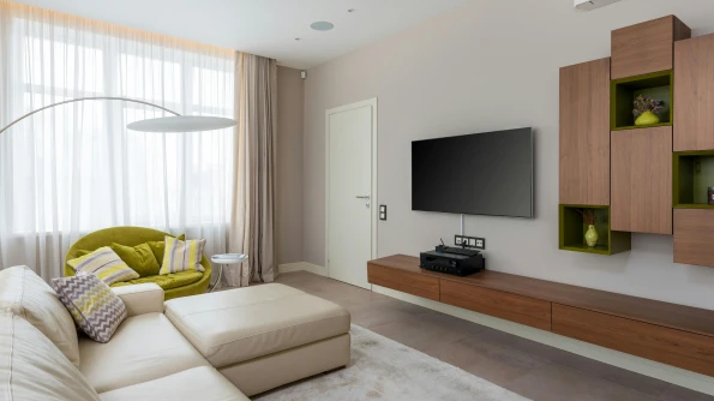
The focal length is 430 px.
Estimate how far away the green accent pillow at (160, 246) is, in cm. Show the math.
Opposite edges: (153, 253), (184, 234)
Actual span ≈ 37.6 cm
Span in pixels = sqrt((184 - 153)^2 + (253 - 234)^2) = 36 px
Distance from the camera = focal length * actual span / span in pixels = 430 * 37.6 / 36 = 449.1 cm
